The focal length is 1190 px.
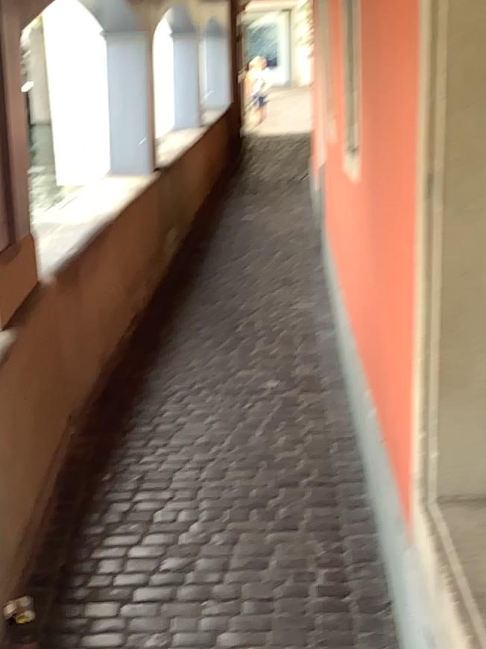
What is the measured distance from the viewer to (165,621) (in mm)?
3162

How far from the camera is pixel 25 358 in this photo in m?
3.70

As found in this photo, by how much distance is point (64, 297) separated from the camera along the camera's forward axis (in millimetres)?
4436

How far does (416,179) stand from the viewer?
2.65 m

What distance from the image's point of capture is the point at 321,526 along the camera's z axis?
3771 millimetres

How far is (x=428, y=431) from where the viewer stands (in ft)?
8.60

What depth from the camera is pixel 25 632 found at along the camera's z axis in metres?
3.12

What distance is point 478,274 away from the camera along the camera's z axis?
253cm

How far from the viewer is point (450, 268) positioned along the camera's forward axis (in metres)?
2.54
